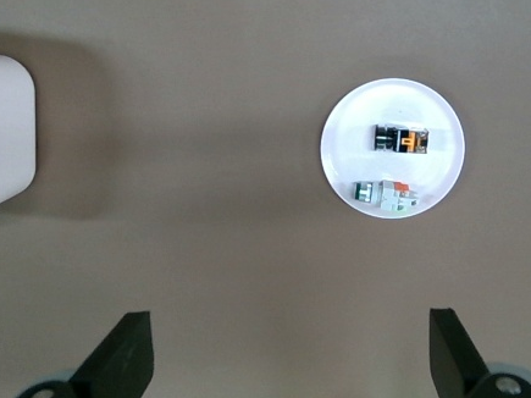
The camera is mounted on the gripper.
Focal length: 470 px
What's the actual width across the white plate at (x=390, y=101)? roughly 185 mm
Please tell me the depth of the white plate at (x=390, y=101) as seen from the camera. roughly 615 mm
